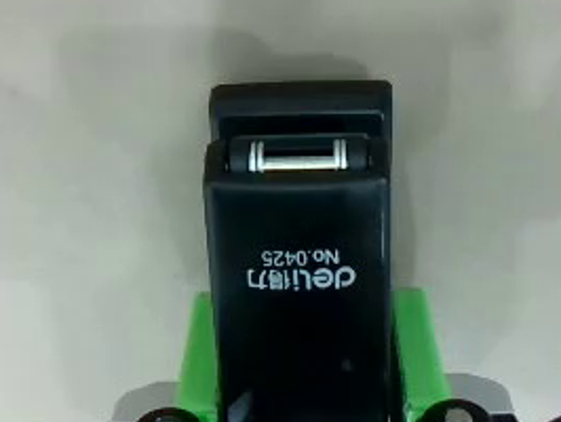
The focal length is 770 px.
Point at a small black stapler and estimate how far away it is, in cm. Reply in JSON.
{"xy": [300, 296], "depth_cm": 11.3}
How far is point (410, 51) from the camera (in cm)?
13.9
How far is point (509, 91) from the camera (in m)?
0.143
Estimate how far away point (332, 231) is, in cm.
11.1
